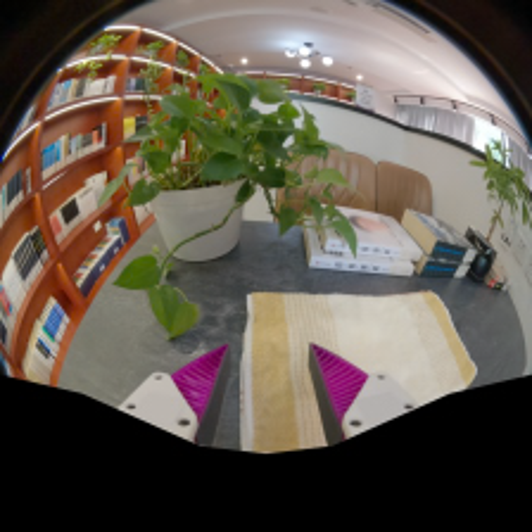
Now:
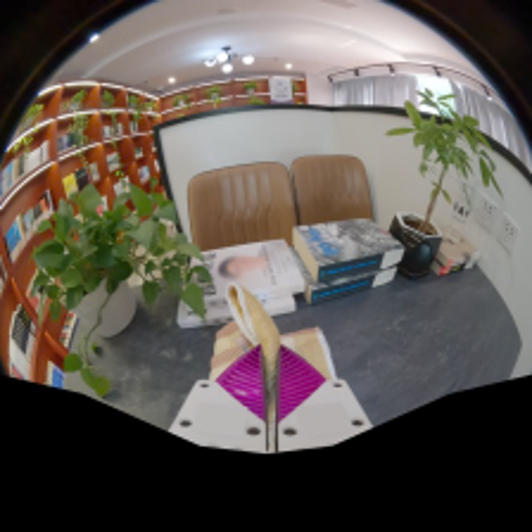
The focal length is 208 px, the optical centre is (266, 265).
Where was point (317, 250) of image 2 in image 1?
[430, 229]
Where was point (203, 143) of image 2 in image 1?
hidden
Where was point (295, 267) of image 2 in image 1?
[411, 239]
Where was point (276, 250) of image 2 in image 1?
[392, 223]
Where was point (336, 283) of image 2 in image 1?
[440, 261]
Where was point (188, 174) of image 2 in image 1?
hidden
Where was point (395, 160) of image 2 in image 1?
[457, 188]
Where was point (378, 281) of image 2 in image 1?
[458, 272]
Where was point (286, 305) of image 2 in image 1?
[407, 267]
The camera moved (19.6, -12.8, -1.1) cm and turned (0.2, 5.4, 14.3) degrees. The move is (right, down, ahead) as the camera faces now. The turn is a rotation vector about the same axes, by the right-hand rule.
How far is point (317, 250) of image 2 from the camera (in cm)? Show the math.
In image 1: (430, 229)
Lens distortion: too large to triangulate
Depth: about 37.2 cm
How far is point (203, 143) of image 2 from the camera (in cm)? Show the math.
In image 1: hidden, so can't triangulate
Depth: about 108.7 cm
